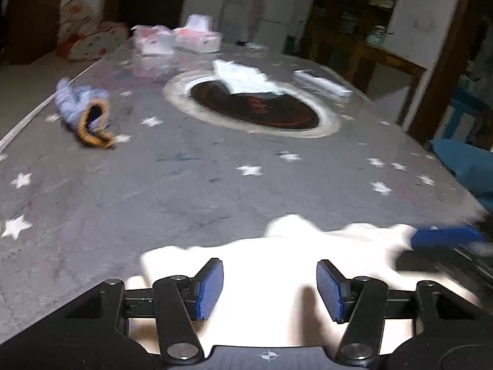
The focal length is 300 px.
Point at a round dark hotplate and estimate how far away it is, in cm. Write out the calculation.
Pixel: (285, 112)
Endpoints: (190, 93), (318, 118)
Size in the image = √((318 − 190)² + (118 − 93)²) = 130 px
Physical size ≈ 23.0 cm
Depth = focal length × physical size / size in the image = 300 × 23.0 / 130 = 53.1 cm
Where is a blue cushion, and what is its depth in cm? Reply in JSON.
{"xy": [485, 173], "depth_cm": 115.3}
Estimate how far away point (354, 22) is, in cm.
333.8
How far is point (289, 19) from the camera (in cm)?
404.8
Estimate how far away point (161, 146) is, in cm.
31.4
